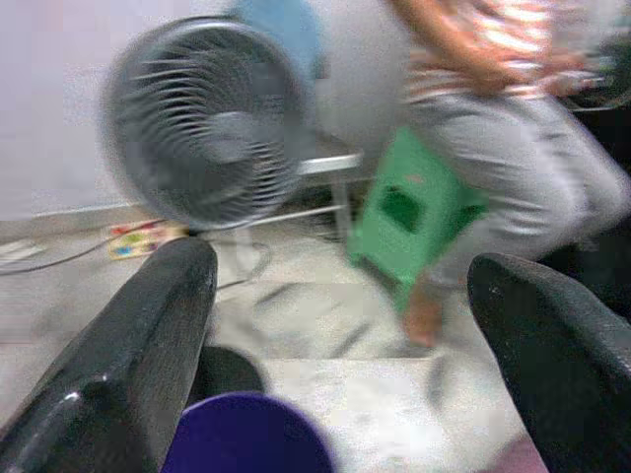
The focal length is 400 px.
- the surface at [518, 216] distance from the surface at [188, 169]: 67.3 cm
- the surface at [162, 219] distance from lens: 49.4 cm
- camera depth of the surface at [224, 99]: 47.7 cm
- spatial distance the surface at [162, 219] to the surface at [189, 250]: 43.8 cm
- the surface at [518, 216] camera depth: 83.5 cm
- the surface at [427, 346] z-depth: 112.4 cm
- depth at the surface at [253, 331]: 107.8 cm
